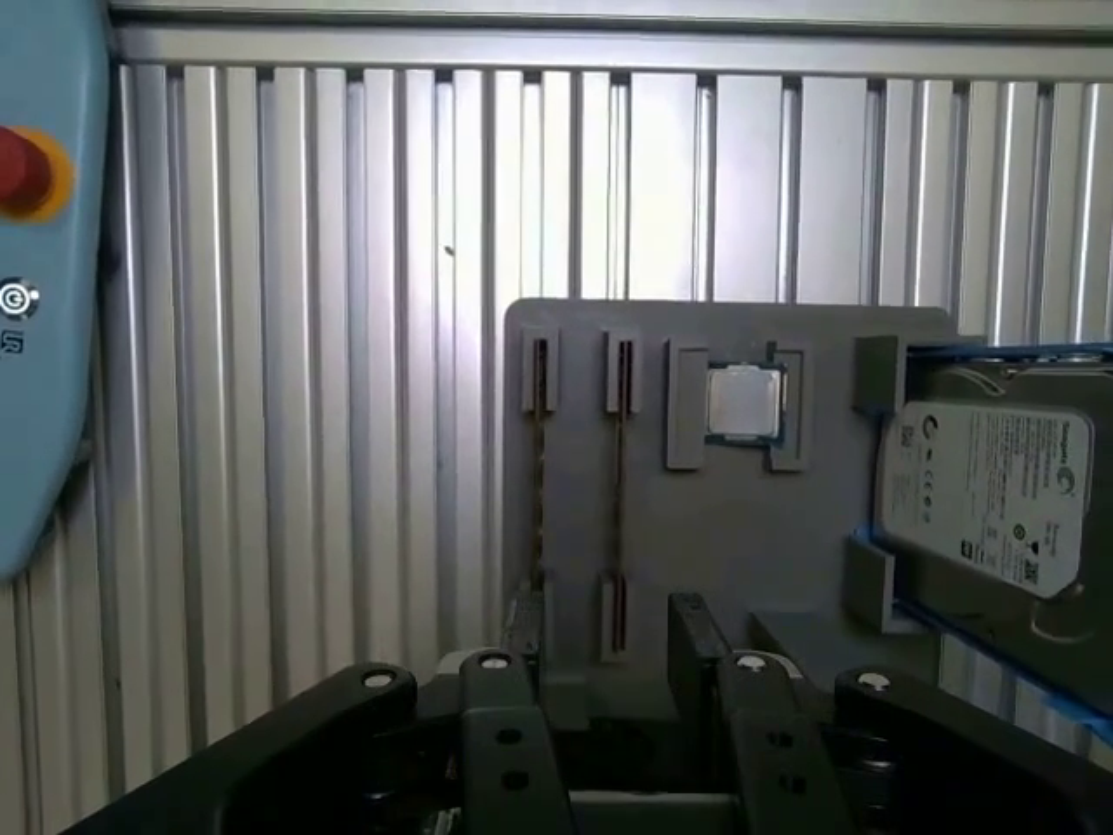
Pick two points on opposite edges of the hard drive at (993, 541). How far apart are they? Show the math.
True size ≈ 10.5 cm
Opposite edges: (993, 350), (993, 651)
Size in the image = 651 - 350 = 301 px
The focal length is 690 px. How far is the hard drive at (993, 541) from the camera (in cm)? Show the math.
Distance from the camera = focal length · true size / size in the image = 690 · 10.5 / 301 = 24.1 cm
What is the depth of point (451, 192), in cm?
31.2
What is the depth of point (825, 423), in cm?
31.6
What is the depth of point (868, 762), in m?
0.108
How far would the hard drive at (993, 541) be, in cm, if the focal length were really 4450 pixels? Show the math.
Distance from the camera = focal length · true size / size in the image = 4450 · 10.5 / 301 = 155.2 cm
